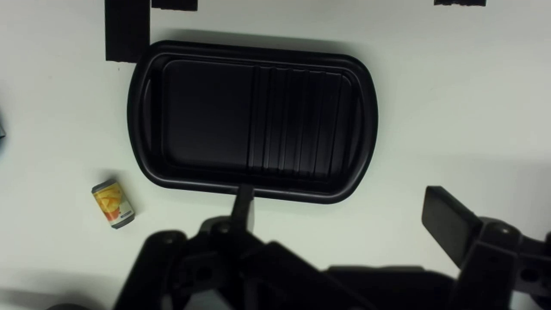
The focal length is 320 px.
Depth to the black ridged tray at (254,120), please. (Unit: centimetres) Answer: About 33.8 cm from the camera.
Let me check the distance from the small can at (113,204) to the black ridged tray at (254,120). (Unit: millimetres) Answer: 183 mm
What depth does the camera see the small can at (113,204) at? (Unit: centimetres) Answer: Estimated at 35.3 cm.
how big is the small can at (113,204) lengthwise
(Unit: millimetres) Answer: Around 55 mm long.
